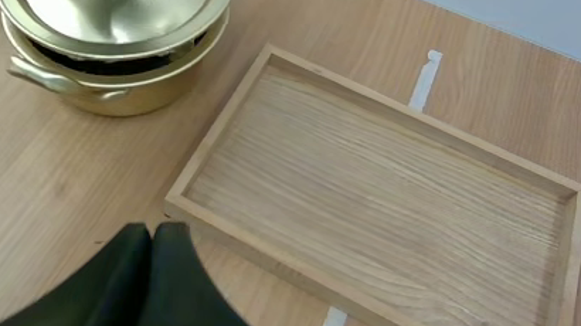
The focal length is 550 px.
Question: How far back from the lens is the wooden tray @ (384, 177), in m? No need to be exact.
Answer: Approximately 0.40 m.

